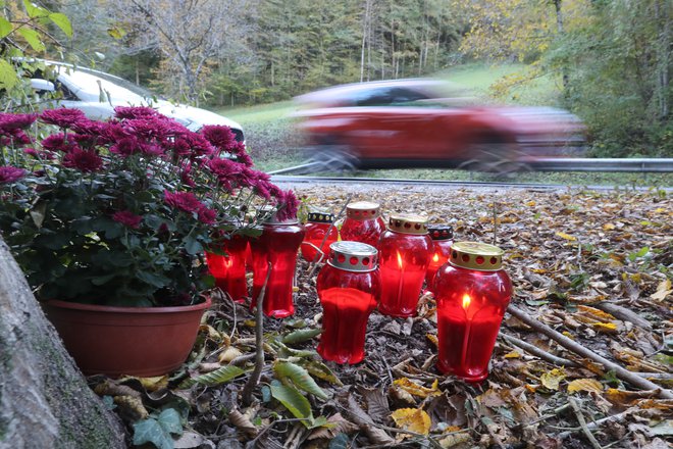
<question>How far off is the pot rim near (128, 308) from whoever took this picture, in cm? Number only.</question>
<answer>69.3</answer>
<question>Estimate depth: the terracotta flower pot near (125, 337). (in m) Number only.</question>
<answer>0.706</answer>
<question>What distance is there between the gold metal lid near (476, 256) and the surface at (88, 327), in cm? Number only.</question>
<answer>51.8</answer>
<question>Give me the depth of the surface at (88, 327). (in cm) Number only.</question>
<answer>69.3</answer>
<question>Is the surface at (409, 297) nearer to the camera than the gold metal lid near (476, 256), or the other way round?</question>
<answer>gold metal lid near (476, 256)</answer>
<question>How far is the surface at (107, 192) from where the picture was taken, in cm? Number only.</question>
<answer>71.9</answer>
